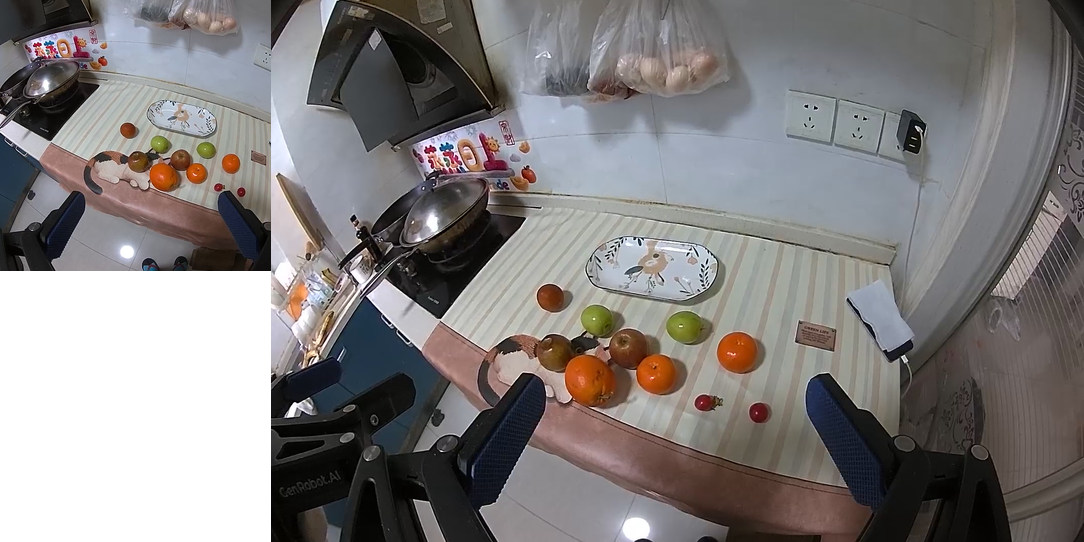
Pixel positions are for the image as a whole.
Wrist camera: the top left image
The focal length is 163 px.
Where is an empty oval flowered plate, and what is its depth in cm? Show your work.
Location: (160, 120)
Edges: (147, 110), (216, 126)
Size in pixels = sqrt((216 - 147)^2 + (126 - 110)^2) = 71 px
Real size ≈ 28.0 cm
Distance from the camera = focal length * real size / size in pixels = 163 * 28.0 / 71 = 64.3 cm
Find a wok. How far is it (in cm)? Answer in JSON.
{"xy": [49, 82], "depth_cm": 57.1}
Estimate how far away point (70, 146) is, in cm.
57.4
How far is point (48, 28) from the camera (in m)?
0.54
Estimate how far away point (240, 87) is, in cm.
58.3
